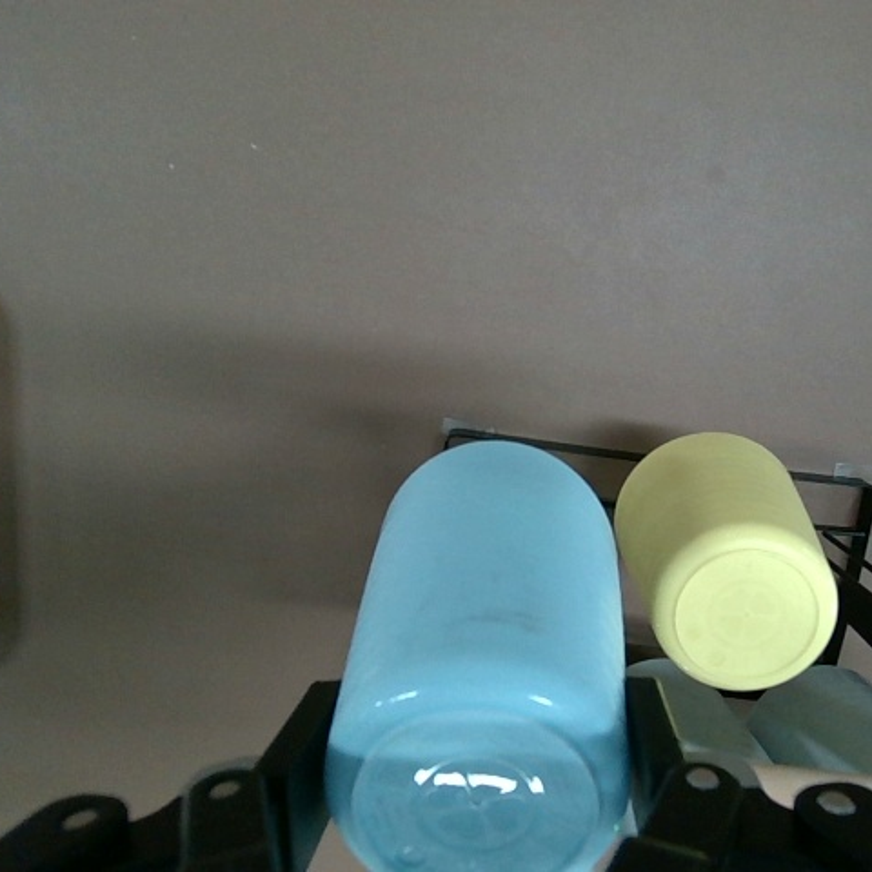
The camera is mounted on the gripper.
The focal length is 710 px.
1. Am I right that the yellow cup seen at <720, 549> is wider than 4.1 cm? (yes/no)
yes
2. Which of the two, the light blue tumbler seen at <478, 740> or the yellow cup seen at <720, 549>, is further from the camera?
I think the yellow cup.
